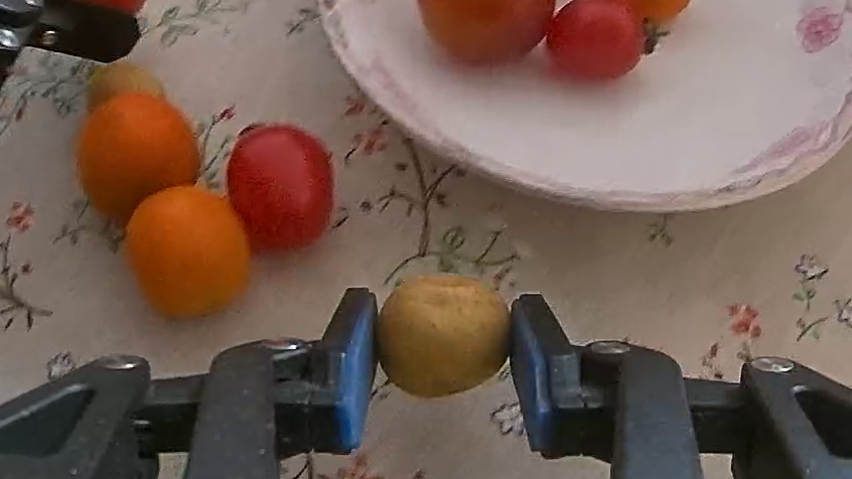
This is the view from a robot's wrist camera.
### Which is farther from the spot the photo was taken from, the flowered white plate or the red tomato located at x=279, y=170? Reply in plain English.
I'd go with the flowered white plate.

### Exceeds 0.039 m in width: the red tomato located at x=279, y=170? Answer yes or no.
no

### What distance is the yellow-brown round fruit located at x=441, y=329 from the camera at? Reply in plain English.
Roughly 0.133 m from the viewpoint.

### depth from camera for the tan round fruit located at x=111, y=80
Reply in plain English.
0.216 m.

